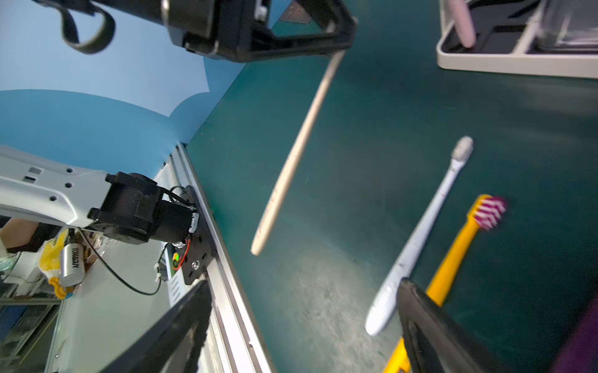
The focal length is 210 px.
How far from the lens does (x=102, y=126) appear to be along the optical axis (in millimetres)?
502

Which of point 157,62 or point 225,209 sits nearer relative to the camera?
point 225,209

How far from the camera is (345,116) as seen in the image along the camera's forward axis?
0.982 ft

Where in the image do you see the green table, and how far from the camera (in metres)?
[356, 112], 0.292 metres

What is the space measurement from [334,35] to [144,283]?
51.7 cm

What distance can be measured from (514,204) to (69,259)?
912mm

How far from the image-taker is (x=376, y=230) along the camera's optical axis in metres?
0.21

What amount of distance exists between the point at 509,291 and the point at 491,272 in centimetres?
1.3

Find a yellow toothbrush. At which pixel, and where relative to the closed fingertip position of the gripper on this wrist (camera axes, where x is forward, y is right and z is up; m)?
(459, 255), offset (0.073, 0.129, -0.011)

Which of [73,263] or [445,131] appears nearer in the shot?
[445,131]

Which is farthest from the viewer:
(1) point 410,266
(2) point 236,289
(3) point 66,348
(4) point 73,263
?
(4) point 73,263

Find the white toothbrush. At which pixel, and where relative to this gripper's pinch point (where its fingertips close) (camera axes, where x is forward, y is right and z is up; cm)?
(419, 238), offset (9.2, 10.7, -0.3)

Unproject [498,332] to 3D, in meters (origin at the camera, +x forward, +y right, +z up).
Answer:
(0.145, 0.138, -0.103)

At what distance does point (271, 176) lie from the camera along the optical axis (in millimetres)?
337

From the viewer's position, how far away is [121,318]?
1.345 feet

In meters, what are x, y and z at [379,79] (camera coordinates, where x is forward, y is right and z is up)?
(0.292, 0.112, 0.124)

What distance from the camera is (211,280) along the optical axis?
0.32 m

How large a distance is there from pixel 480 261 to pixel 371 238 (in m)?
0.09

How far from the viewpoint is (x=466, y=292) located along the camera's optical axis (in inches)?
6.35

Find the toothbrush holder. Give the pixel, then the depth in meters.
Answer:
[485, 64], 0.213 meters

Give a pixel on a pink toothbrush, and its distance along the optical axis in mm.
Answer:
(462, 22), 204 mm

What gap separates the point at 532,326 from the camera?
0.14 m

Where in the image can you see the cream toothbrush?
(293, 165)
